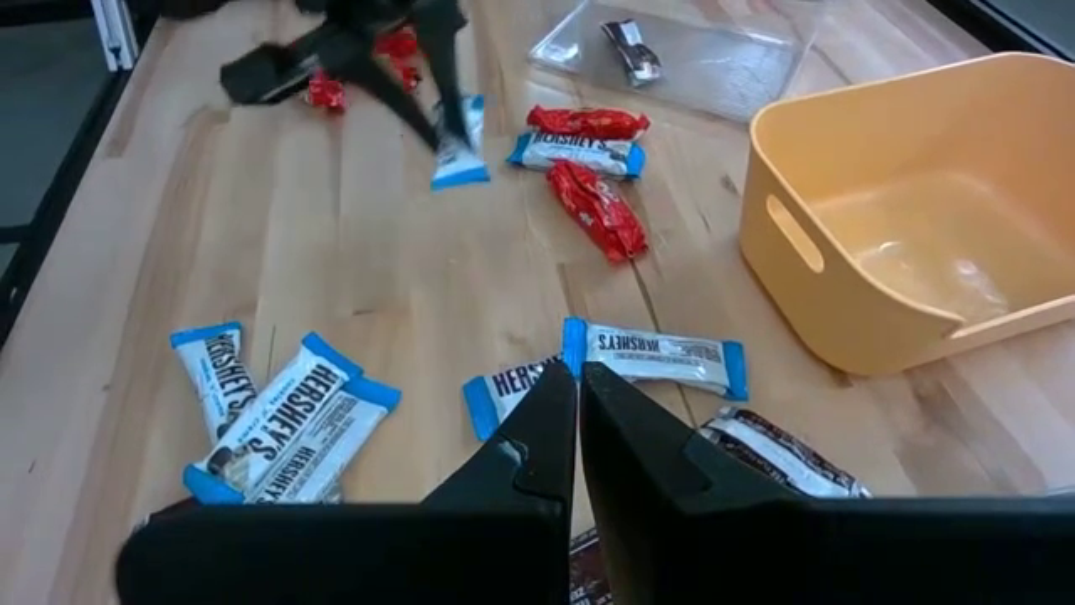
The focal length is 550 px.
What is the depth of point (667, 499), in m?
0.063
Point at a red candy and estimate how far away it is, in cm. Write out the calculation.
Position in the image: (592, 200)
Endpoints: (580, 224), (616, 193)
Apparent span = sqrt((616 - 580)^2 + (224 - 193)^2) = 48 px
Real span: about 3.0 cm
Distance from the camera = focal length * real span / apparent span = 550 * 3.0 / 48 = 34.4 cm
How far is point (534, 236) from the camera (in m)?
0.343
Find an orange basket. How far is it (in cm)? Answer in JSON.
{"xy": [909, 226], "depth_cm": 33.3}
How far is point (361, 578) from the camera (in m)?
0.037
